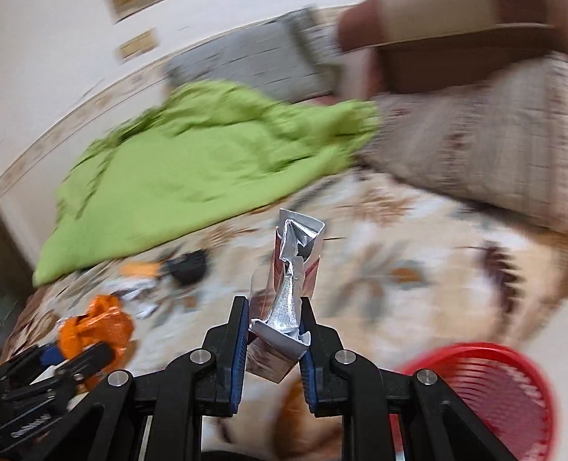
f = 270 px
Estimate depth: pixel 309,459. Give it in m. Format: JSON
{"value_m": 0.205}

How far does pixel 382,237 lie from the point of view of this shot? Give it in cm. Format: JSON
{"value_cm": 43.4}

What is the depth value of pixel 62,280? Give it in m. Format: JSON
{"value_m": 0.695}

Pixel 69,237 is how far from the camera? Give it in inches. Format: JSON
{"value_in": 27.5}

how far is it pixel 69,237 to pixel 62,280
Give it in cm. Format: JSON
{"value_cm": 16.2}

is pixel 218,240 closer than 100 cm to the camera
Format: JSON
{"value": true}

